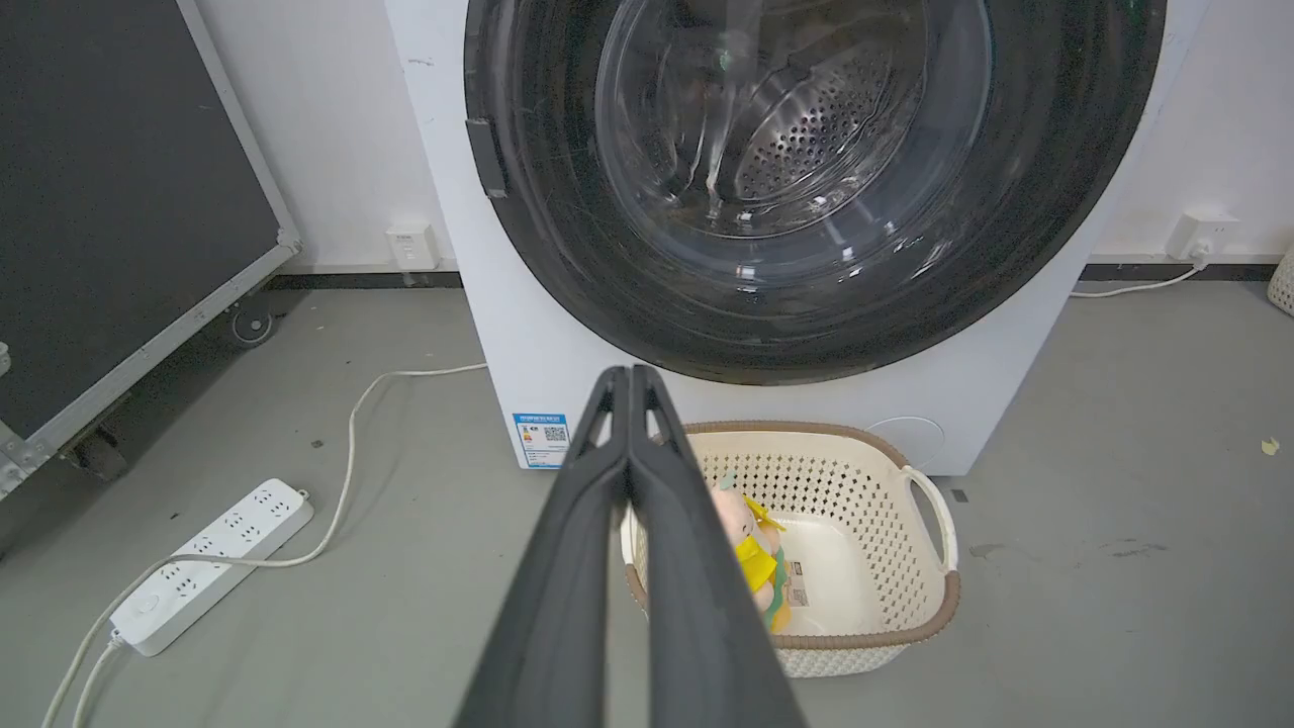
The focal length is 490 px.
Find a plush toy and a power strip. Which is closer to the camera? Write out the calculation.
Plush toy: at (752, 529), depth ≈ 49.3 cm
Power strip: at (267, 517), depth ≈ 67.1 cm
Depths: 49.3 < 67.1
Closer to the camera: plush toy
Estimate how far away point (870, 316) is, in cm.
45.2
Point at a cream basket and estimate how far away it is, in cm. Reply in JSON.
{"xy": [824, 473], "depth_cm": 59.8}
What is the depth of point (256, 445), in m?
0.820
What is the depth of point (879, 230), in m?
0.457
